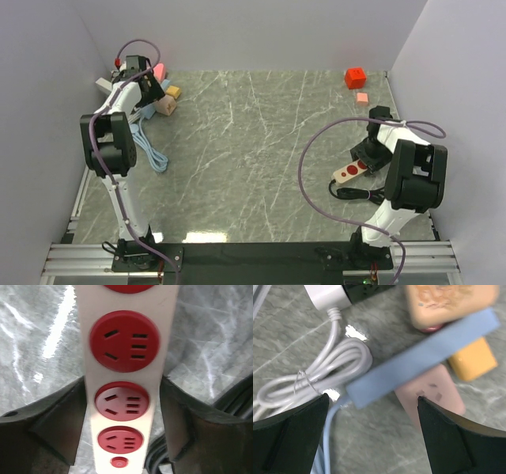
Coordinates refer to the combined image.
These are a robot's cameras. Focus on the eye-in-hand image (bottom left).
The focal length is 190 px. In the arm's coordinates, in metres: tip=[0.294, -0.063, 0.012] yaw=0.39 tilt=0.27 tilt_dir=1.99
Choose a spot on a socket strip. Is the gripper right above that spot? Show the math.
Socket strip: pixel (126, 300)
Going straight down, the gripper lands at: (123, 380)
Gap right in the picture: about 0.005 m
Gap up in the picture: about 0.073 m
Picture right, in the arm's axes = (cos(yaw), sin(yaw)) = (cos(0.39), sin(0.39)) = (0.925, 0.380)
Picture up, in the arm's axes = (-sin(yaw), cos(yaw)) = (-0.380, 0.925)
Move = gap right * picture right + gap up * picture up = 0.005 * (0.925, 0.380) + 0.073 * (-0.380, 0.925) = (-0.023, 0.069) m
New position = tip + move = (0.294, -0.063) + (-0.023, 0.069) = (0.271, 0.006) m
Length of the move = sqrt((-0.023)^2 + 0.069^2) = 0.073 m
Lined up (within 0.02 m)? 0.073 >= 0.02, so no
